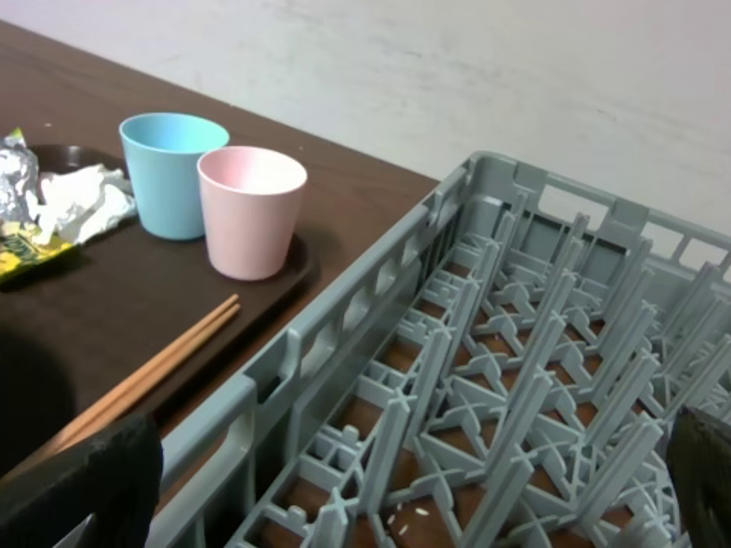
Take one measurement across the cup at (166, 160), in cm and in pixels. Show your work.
Actual size ≈ 9.6 cm
Opposite edges: (148, 230), (179, 114)
Size in pixels = √((179 − 148)² + (230 − 114)²) = 120 px
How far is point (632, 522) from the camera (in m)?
0.263
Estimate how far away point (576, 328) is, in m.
0.420
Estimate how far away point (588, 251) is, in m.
0.473
